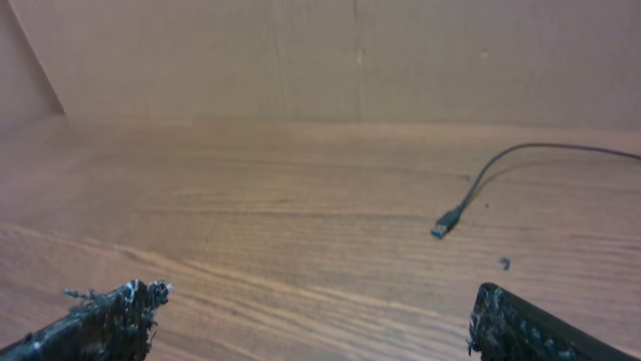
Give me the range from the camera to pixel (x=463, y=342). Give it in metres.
0.235 m.
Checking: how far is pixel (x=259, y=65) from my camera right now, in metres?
0.614 m.
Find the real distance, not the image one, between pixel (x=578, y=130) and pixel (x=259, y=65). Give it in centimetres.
53.3 cm.
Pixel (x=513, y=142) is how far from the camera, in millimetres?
466 mm.
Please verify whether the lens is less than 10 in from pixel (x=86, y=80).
No.
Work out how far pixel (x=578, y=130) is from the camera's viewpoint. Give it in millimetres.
474 mm.
